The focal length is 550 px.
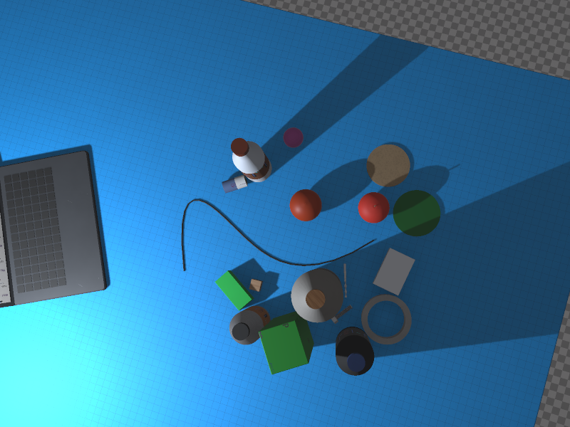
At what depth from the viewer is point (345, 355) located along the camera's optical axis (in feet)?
3.122

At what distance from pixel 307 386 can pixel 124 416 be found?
1.302 ft

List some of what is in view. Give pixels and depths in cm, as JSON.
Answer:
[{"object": "box", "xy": [286, 342], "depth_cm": 92.2}, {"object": "coaster", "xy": [387, 165], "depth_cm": 115.4}]

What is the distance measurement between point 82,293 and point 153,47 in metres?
0.569

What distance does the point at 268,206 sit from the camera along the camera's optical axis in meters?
1.174

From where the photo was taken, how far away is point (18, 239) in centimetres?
120.8

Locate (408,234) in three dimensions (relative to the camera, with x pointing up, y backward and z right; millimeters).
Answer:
(-44, -1137, 257)

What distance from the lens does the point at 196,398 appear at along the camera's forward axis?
1153mm

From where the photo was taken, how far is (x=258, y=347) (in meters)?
1.150

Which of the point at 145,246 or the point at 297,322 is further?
the point at 145,246

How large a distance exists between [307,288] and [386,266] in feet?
0.977

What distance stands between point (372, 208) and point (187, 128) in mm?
445

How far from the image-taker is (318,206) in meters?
1.112

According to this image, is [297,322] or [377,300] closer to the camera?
[297,322]

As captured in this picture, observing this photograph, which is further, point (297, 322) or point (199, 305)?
point (199, 305)

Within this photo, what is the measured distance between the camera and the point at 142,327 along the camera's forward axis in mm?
1177

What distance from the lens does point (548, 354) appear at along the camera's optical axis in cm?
109.5

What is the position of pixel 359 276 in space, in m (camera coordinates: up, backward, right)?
(-0.132, -1.143, 0.156)
